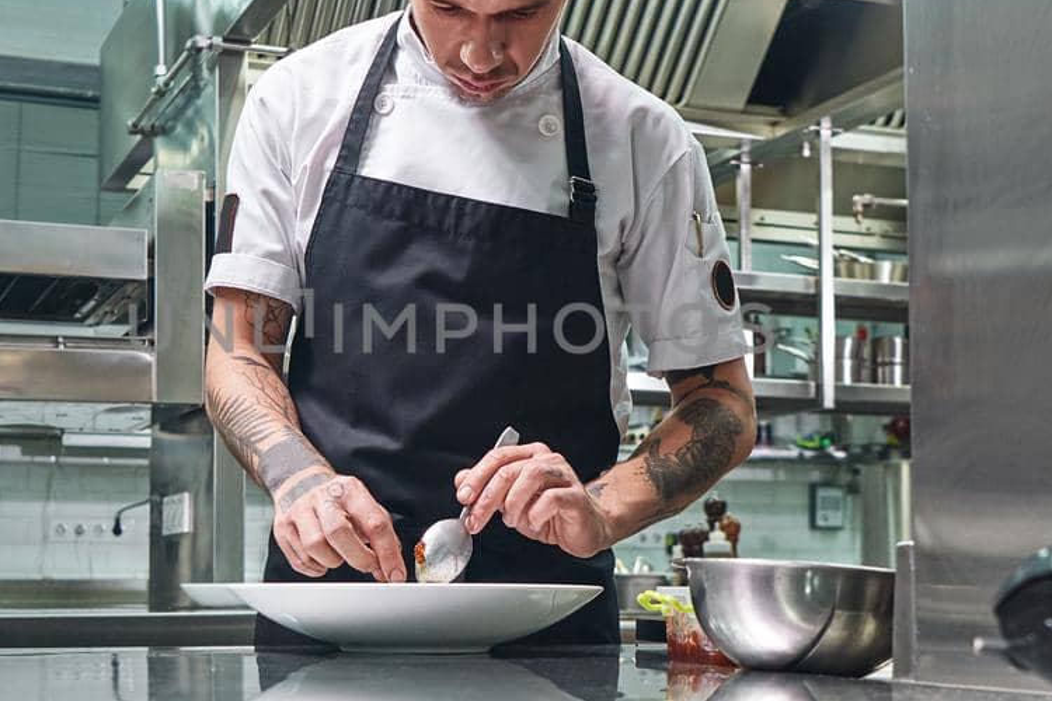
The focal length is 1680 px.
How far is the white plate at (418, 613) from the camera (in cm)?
118.8
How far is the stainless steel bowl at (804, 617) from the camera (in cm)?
124.0
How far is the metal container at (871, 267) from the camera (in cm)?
528.9
